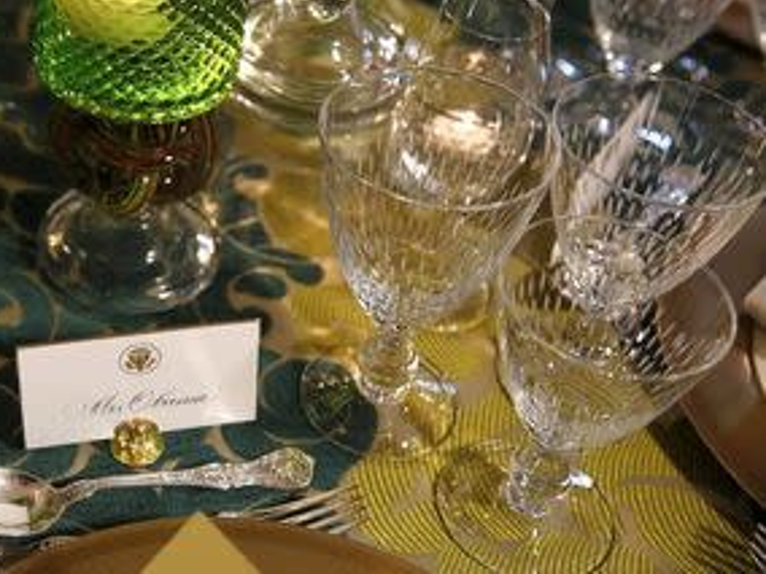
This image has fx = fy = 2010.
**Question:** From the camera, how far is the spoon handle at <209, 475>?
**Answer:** Around 84.8 centimetres.

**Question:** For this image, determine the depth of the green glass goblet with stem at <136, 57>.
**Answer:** Around 85.9 centimetres.

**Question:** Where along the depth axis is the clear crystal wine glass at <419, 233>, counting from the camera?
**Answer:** Around 85.7 centimetres.

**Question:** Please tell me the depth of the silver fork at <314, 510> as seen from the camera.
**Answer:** Around 84.6 centimetres.

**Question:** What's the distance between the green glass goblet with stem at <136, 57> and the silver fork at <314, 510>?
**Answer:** Around 20.6 centimetres.

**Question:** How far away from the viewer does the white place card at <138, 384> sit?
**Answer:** Around 85.1 centimetres.

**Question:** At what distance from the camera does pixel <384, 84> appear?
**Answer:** Around 90.9 centimetres.

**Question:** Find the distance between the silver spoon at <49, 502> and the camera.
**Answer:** Around 82.6 centimetres.

